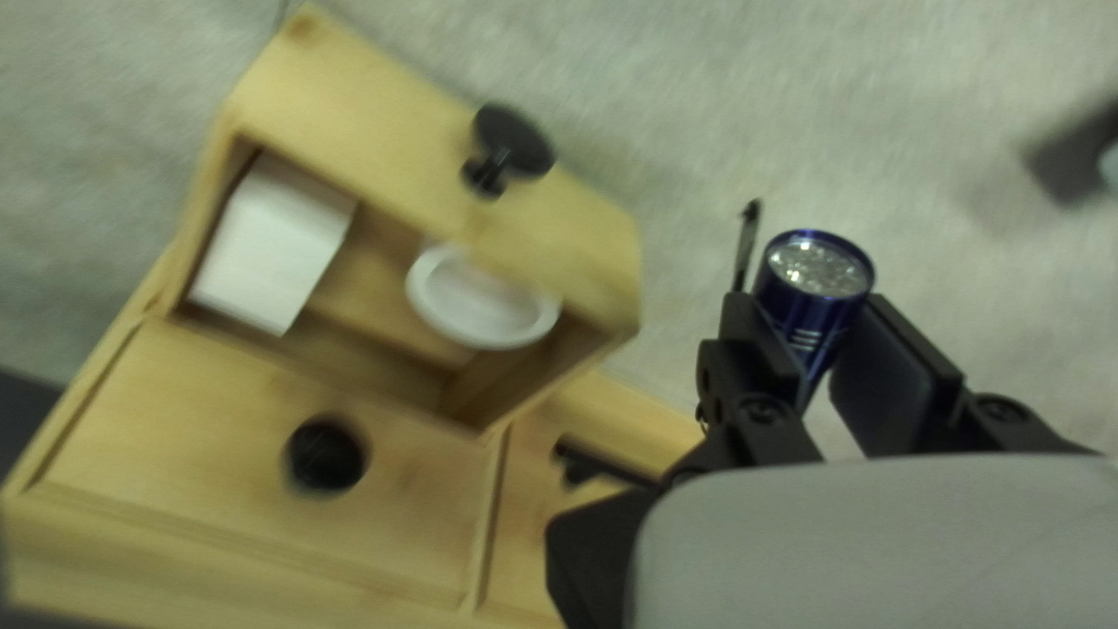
Is the black knob small enough across to fit a 63mm opening? True or false? true
Tell me: the blue flashlight or the white box, which is nearer the camera? blue flashlight
How distant is the white box seen at (273, 244) from the blue flashlight seen at (812, 285) (mm)? 194
